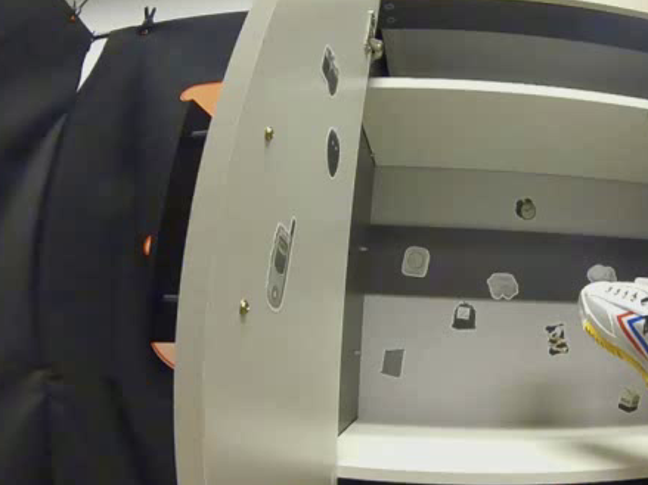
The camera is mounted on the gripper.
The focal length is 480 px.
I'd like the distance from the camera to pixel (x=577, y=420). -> The distance between the lens and pixel (x=577, y=420) is 623 mm.
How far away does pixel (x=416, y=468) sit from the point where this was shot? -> Pixel (x=416, y=468) has a depth from the camera of 385 mm.
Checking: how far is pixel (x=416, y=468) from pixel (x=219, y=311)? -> Pixel (x=416, y=468) and pixel (x=219, y=311) sit about 303 mm from each other.
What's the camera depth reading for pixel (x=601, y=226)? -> The depth at pixel (x=601, y=226) is 677 mm.
